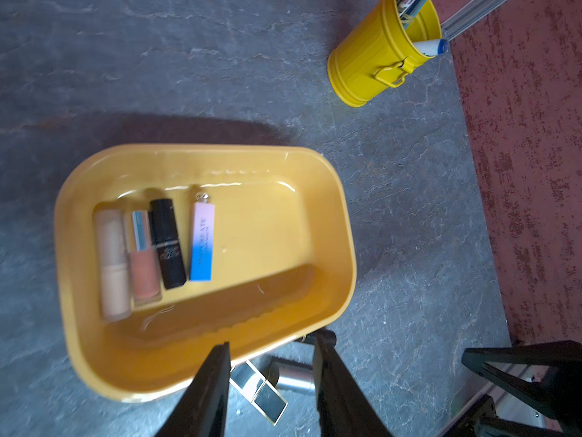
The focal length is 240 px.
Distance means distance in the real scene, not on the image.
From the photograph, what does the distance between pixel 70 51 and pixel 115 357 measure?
0.25 metres

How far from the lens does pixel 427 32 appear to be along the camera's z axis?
33.9 cm

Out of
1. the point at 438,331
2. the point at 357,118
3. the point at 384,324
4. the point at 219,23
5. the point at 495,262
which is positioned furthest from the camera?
the point at 495,262

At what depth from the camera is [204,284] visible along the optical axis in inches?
9.51

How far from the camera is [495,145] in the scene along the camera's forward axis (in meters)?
0.62

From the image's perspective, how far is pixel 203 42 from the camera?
27.5cm

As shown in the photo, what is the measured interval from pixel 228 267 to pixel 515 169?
2.251 ft

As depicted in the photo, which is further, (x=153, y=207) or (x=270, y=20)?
(x=270, y=20)

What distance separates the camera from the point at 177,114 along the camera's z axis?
250 mm

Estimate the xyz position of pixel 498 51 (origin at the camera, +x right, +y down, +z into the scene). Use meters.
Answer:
(0.468, -0.356, 0.596)

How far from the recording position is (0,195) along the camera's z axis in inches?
6.70

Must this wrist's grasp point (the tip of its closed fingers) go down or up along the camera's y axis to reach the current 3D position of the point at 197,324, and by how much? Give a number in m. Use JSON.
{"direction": "down", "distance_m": 0.046}

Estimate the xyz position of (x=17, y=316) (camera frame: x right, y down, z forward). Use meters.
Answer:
(-0.206, 0.069, 0.168)

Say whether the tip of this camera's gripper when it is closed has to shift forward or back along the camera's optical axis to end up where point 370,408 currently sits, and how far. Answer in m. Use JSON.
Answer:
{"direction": "back", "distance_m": 0.030}

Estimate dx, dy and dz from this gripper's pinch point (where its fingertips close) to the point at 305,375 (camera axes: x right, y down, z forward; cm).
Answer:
(2.2, 11.2, 17.8)

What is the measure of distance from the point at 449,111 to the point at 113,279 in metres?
0.68

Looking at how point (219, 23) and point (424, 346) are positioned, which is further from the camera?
point (424, 346)

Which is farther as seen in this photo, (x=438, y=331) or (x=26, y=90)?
(x=438, y=331)

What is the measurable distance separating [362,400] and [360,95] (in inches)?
15.13

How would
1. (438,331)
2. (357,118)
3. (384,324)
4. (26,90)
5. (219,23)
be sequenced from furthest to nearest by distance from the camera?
(438,331), (357,118), (384,324), (219,23), (26,90)

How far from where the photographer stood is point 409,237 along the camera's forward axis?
43.7 cm

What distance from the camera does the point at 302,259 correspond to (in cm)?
30.9

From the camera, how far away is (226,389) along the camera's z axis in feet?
0.29

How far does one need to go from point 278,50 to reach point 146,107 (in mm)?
196

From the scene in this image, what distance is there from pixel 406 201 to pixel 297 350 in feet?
0.98

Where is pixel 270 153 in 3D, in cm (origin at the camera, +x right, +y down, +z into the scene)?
(-2.0, -5.8, 23.0)

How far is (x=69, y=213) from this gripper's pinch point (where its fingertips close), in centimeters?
15.1
